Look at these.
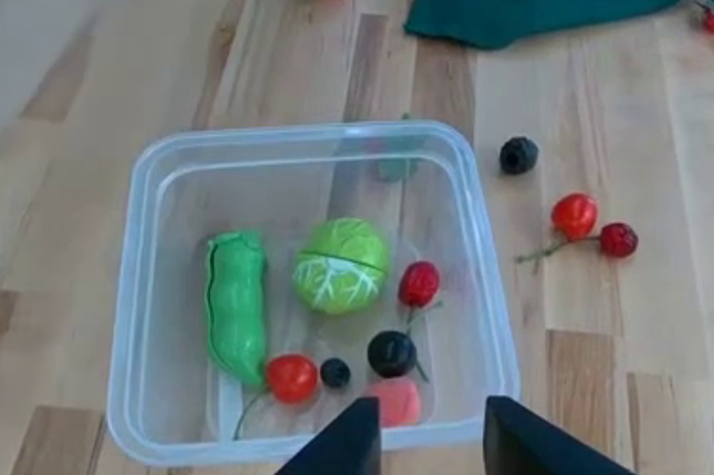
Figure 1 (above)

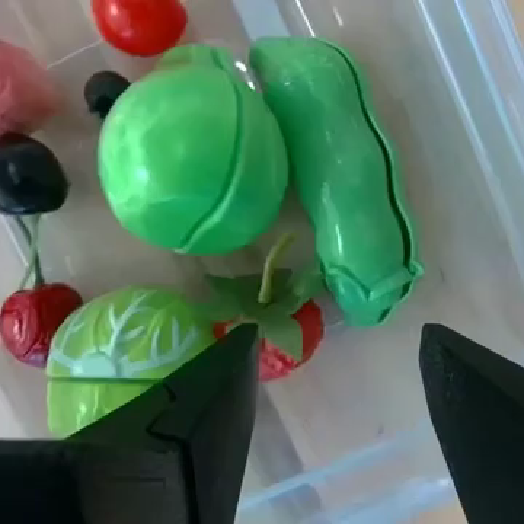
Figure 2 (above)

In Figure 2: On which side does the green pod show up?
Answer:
Right
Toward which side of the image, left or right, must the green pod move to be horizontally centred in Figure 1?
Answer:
Right
